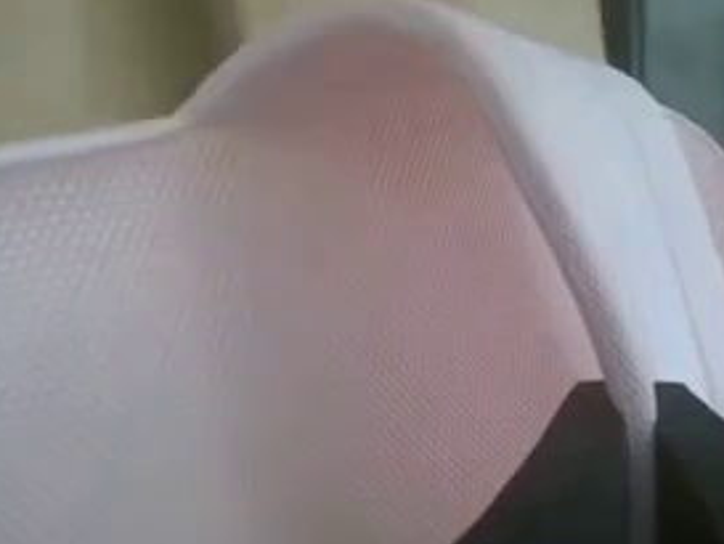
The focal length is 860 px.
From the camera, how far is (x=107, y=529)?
144mm

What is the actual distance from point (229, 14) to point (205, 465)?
150 millimetres

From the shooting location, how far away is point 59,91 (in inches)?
10.47

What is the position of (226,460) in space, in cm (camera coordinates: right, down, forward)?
(-2.2, 3.2, 15.1)

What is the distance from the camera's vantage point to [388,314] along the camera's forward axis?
0.498ft

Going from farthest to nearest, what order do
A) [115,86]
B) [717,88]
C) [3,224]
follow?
1. [717,88]
2. [115,86]
3. [3,224]

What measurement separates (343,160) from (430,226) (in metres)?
0.018

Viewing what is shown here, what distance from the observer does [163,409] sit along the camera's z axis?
14.8 cm

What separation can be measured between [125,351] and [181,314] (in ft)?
0.033

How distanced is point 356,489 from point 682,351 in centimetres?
6.6

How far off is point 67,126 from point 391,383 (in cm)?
15.7

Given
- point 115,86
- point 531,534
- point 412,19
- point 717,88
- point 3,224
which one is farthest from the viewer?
point 717,88

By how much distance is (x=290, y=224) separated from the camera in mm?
151

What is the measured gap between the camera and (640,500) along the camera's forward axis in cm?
8.6

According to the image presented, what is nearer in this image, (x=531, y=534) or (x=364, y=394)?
(x=531, y=534)

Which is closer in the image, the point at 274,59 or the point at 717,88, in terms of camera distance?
the point at 274,59

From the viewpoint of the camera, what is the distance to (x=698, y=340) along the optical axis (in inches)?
4.61

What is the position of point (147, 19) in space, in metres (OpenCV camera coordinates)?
(-0.064, -0.077, 0.285)

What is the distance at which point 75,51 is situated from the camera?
0.886 feet

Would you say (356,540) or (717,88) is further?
(717,88)

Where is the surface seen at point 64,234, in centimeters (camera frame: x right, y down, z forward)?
(-4.4, -0.5, 14.2)

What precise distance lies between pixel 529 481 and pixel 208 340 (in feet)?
0.274

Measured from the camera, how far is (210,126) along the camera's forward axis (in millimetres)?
146
